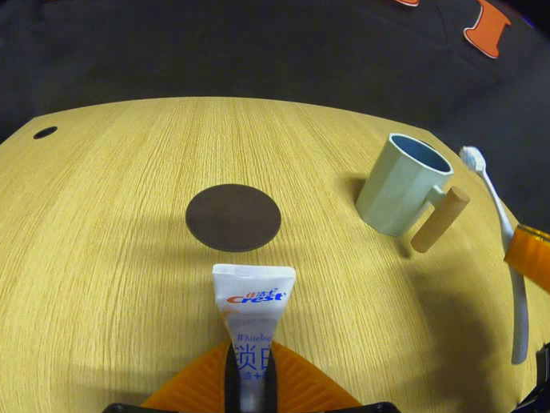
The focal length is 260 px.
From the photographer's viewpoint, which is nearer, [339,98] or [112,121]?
[112,121]

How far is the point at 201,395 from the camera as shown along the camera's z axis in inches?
2.58

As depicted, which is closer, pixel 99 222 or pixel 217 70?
pixel 99 222

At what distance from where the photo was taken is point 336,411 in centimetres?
5.5

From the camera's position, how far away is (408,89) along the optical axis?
23.77 inches

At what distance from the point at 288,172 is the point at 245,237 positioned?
14.8cm

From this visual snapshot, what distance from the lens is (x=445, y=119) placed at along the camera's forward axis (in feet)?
2.19

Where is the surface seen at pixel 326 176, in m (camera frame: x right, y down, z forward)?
(0.075, -0.050, 0.364)

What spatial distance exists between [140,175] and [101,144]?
0.471ft

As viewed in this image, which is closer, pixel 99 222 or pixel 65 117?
pixel 99 222

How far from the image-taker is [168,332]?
0.525ft

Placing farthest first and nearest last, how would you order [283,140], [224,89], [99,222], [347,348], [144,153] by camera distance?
[224,89] → [283,140] → [144,153] → [99,222] → [347,348]

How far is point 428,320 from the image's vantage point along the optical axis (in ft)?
0.68

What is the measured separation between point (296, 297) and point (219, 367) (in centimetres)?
12.5

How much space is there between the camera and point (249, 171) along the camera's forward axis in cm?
34.0

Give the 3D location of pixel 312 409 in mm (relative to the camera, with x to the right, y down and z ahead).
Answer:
(16, 79, 62)

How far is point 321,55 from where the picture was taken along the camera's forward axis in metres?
0.50

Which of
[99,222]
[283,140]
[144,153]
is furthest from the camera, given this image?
[283,140]

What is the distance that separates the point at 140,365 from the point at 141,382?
0.02 meters

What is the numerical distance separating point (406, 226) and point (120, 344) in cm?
32.1

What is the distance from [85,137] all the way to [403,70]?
0.76 m

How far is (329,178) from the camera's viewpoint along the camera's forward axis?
1.194ft

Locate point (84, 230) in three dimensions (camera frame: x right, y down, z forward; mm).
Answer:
(-200, 23, 215)
